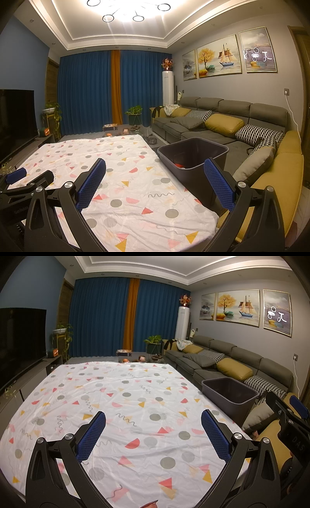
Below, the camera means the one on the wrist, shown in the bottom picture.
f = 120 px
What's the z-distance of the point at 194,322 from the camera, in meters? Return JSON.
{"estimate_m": 3.130}
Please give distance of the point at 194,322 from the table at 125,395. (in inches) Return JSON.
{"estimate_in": 138.4}
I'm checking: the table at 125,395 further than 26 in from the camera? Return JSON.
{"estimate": false}
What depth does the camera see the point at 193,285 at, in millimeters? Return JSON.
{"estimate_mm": 2522}
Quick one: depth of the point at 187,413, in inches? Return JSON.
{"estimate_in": 14.3}
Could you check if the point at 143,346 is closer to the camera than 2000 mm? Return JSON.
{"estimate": false}
